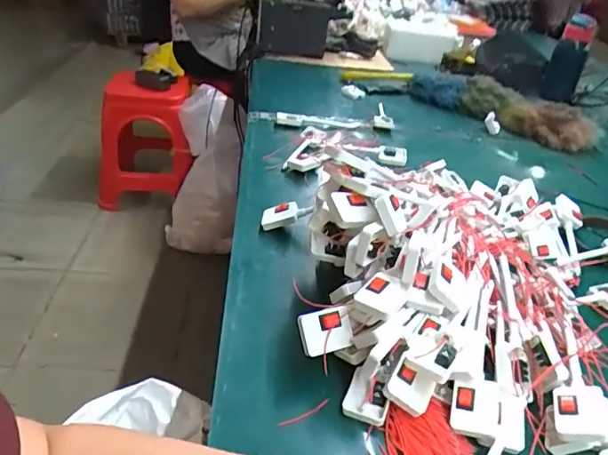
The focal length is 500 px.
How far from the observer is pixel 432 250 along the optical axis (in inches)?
20.19

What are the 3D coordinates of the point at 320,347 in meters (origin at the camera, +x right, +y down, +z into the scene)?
(0.015, 0.109, 0.455)

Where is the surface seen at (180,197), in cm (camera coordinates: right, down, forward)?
(-40.0, -9.6, 161.9)

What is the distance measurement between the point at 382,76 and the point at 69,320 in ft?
3.432

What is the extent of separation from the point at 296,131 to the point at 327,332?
0.570m

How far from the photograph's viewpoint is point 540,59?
56.63 inches

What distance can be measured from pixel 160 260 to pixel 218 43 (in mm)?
896

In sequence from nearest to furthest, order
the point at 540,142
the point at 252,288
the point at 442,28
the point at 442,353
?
the point at 442,353 < the point at 252,288 < the point at 540,142 < the point at 442,28

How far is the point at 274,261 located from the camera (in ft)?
2.017

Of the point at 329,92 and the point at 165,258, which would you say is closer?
the point at 329,92

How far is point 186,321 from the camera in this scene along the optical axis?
1.725m

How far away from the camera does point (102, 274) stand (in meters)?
1.515

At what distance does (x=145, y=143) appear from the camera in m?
2.095

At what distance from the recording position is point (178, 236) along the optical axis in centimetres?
165.1

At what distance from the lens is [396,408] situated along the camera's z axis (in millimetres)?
437

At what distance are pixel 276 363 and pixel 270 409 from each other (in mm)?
48

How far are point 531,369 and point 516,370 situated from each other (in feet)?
0.043

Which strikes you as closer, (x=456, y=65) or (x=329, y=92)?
(x=329, y=92)

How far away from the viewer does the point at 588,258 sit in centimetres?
65.8

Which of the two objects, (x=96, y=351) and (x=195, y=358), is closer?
(x=96, y=351)

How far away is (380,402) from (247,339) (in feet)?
0.475

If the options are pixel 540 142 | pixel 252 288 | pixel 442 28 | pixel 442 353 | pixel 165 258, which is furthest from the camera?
pixel 442 28

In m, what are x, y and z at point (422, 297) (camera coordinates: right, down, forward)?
(0.113, 0.067, 0.478)
